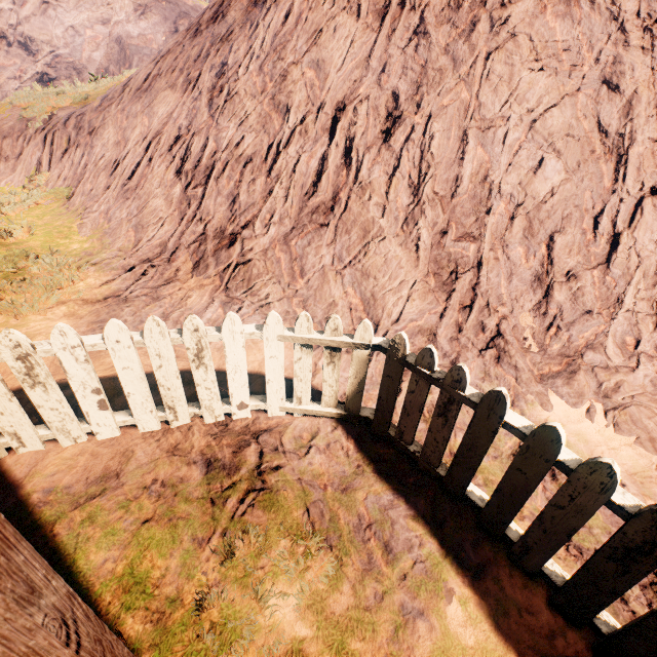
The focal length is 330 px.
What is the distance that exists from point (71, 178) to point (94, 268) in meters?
4.46

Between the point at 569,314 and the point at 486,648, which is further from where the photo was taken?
the point at 569,314

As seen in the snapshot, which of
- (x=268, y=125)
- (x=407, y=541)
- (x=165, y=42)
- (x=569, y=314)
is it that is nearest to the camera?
(x=407, y=541)

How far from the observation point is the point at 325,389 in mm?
2646

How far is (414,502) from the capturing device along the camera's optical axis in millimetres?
2244

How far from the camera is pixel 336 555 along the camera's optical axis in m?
1.95

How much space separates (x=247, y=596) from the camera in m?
1.77

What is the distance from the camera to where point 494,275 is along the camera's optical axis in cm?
348

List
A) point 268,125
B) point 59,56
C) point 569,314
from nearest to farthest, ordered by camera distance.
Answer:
point 569,314 → point 268,125 → point 59,56

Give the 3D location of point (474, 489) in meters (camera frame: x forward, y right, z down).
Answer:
(2.24, 1.00, 1.09)

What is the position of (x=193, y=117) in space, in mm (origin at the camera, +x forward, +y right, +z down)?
(6168, -2535, -3961)

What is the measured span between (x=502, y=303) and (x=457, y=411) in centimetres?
187

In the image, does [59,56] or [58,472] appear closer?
[58,472]

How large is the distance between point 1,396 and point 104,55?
1113 inches

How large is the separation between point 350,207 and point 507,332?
2.32m

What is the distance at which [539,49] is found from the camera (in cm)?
359

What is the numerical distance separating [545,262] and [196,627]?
4.05 m

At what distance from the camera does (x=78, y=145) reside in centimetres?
798

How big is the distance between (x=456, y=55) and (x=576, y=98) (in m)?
1.44

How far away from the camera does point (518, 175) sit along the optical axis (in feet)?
11.7

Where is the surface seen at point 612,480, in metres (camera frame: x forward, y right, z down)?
(1.42, 1.22, 0.66)

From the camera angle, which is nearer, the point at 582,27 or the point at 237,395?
the point at 237,395

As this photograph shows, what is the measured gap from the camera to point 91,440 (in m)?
2.50
